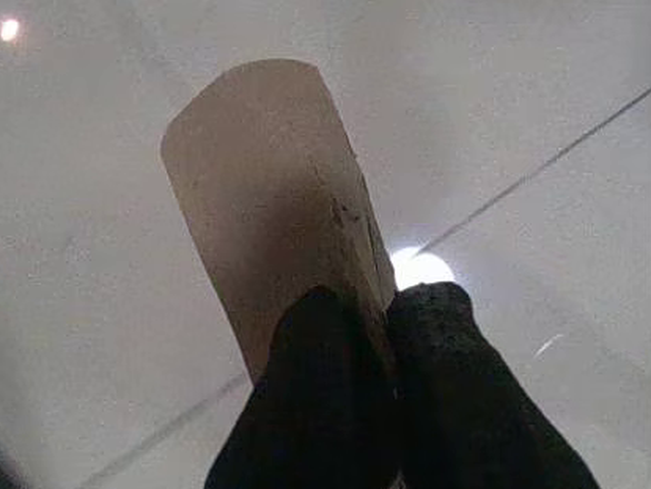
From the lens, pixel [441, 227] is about 55.8 centimetres away.
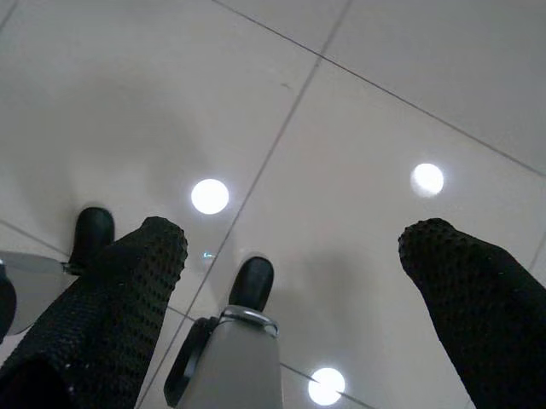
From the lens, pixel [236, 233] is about 59.8 centimetres away.
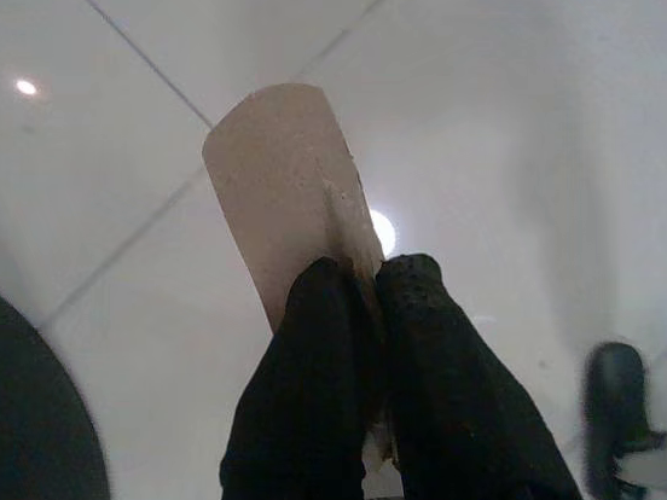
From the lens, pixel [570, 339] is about 54.6 centimetres away.
